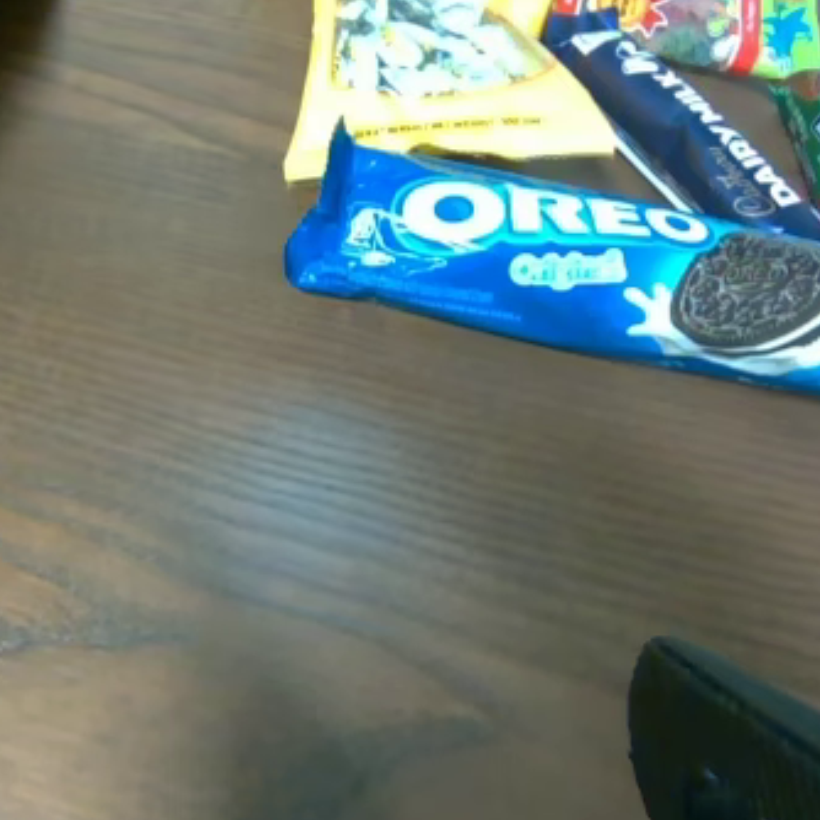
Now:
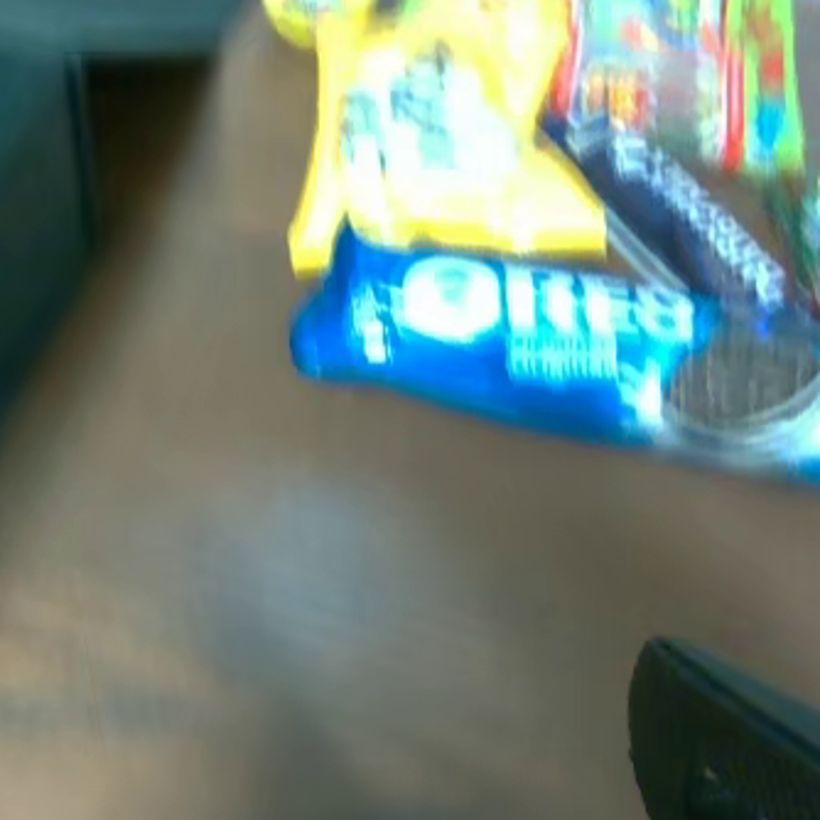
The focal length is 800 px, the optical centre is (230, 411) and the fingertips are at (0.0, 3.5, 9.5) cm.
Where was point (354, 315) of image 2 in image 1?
[351, 224]
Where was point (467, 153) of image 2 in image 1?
[469, 55]
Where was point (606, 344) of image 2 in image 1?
[614, 250]
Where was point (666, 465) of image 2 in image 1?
[671, 370]
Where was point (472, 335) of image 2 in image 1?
[474, 243]
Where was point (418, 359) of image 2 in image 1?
[418, 269]
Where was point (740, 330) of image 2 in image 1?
[754, 234]
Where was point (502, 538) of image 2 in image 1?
[501, 449]
